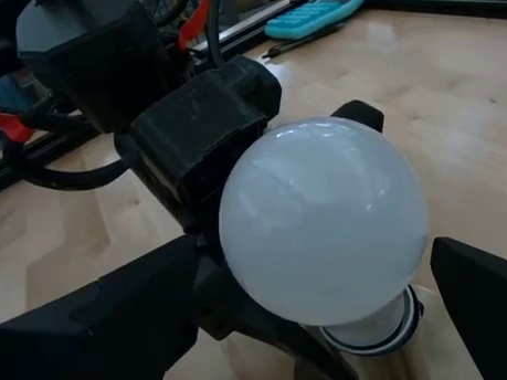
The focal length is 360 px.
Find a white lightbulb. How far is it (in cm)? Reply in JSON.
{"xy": [319, 220], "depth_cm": 8.7}
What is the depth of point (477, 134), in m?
0.309
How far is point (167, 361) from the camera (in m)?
0.084
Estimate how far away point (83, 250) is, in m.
0.361
